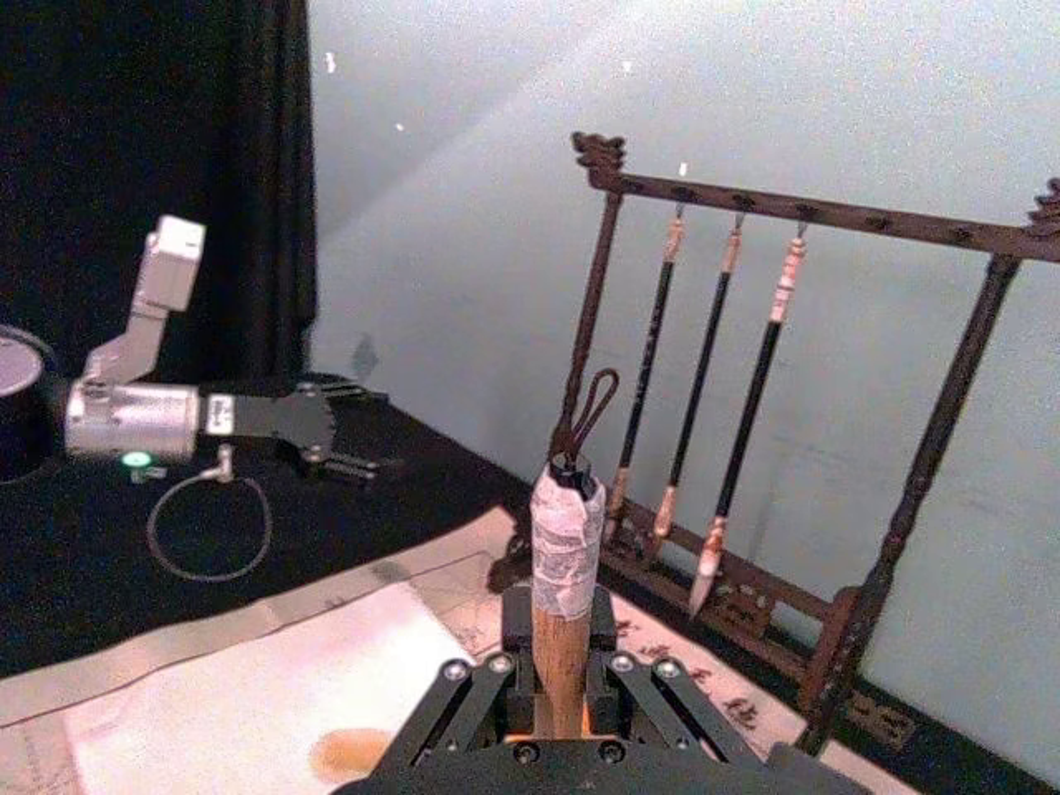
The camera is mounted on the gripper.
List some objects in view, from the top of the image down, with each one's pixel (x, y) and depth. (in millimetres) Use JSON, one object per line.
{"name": "black curtain", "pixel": [118, 118], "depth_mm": 873}
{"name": "beige printed mat", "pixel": [448, 573], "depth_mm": 566}
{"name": "dark wooden brush rack", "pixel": [744, 595], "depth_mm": 449}
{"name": "white paper sheet", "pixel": [249, 717], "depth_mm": 394}

